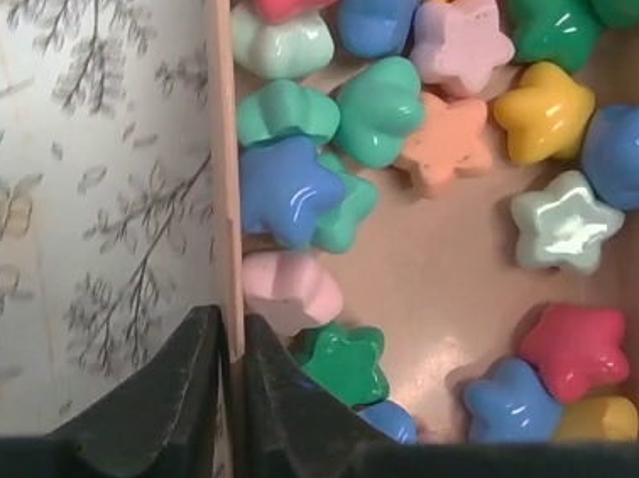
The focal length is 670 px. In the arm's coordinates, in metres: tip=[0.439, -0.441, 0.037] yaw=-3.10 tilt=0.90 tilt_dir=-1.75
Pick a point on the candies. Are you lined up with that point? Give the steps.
Candies: at (452, 39)
Where the gripper would land, going straight down: (216, 321)
Gap right in the image ≈ 0.043 m
Gap up in the image ≈ 0.062 m
Image right, in the arm's axes = (cos(yaw), sin(yaw)) = (cos(-3.10), sin(-3.10)) = (-0.999, -0.042)
Image up, in the arm's axes = (-sin(yaw), cos(yaw)) = (0.042, -0.999)
Move = gap right · image right + gap up · image up = 0.043 · (-0.999, -0.042) + 0.062 · (0.042, -0.999) = (-0.040, -0.064) m
Goal = tip + move = (0.439, -0.441) + (-0.040, -0.064) = (0.399, -0.505) m
Distance to move = √((-0.040)² + (-0.064)²) = 0.075 m
Lined up (within 0.02 m)? 0.075 ≥ 0.02, so no
